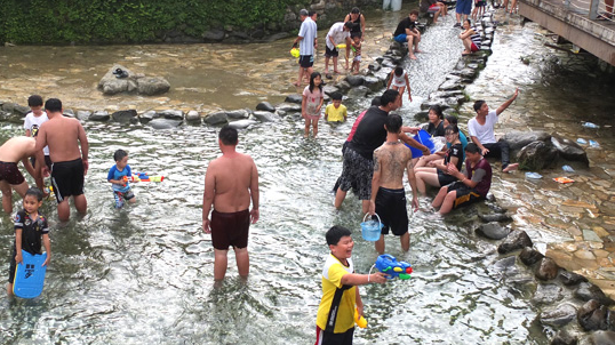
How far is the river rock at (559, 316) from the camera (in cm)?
693.4
